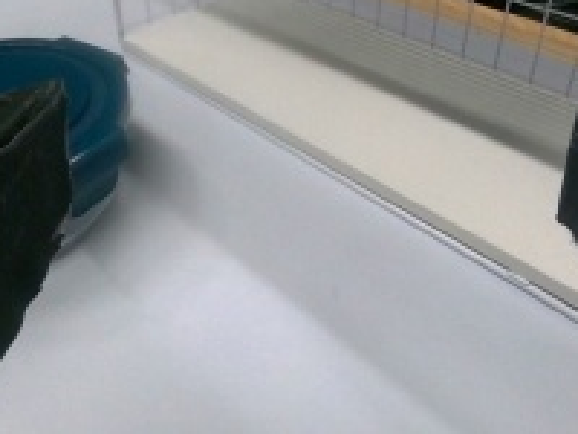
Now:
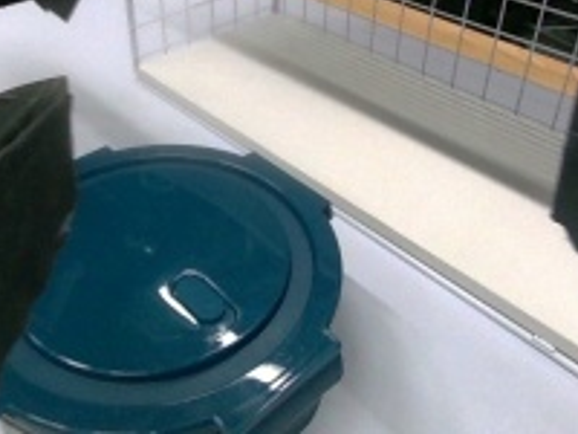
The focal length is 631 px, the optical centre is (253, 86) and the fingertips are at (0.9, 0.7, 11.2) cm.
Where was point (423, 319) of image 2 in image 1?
[404, 264]
